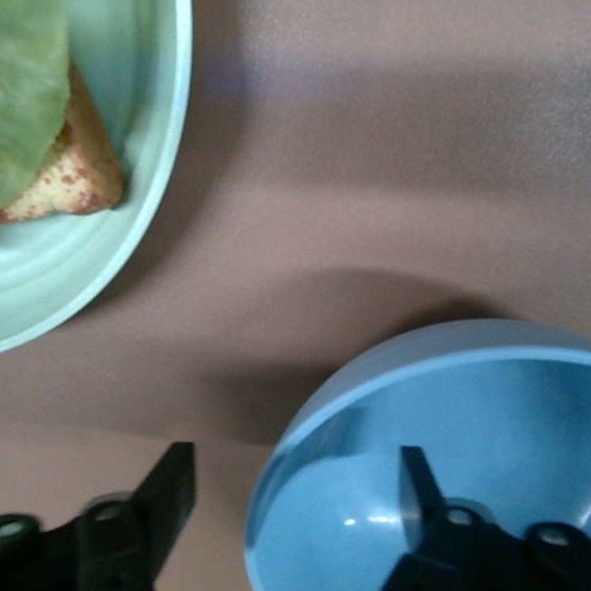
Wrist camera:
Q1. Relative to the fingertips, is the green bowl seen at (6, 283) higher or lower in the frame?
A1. Higher

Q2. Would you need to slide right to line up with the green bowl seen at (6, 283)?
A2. No

